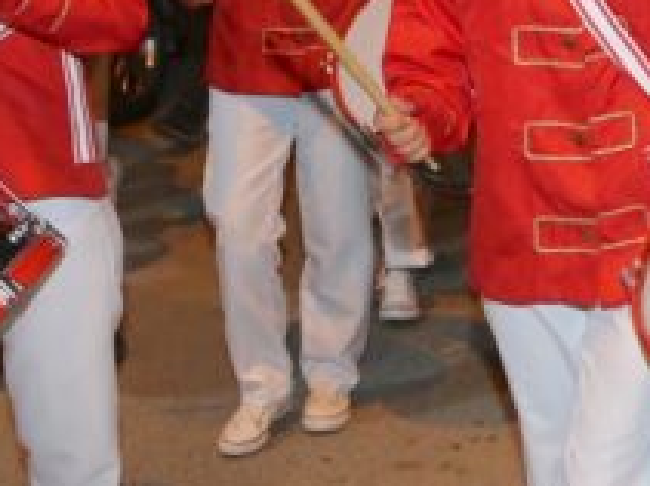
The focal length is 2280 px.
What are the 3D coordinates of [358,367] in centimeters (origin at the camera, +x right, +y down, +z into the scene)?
(10, 37, 674)

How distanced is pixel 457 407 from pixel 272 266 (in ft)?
2.17

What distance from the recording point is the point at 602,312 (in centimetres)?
377

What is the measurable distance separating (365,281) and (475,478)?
2.71 ft

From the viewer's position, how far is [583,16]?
3.67 meters

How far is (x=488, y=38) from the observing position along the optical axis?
378 cm

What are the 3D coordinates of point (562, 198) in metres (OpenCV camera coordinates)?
(0.39, -0.07, 3.75)

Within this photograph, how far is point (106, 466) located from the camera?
4751mm

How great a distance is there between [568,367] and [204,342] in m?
3.40

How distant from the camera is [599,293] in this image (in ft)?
12.3

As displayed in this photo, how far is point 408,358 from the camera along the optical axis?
6.92 m

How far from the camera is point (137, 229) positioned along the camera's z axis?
873cm

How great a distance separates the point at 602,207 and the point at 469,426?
2551 millimetres

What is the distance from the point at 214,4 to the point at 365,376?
1314 mm

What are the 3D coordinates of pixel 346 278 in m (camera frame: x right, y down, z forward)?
(0.06, 0.10, 6.37)

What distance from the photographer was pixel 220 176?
6193 millimetres

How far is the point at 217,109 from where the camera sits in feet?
20.4

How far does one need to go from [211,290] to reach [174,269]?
0.36 meters
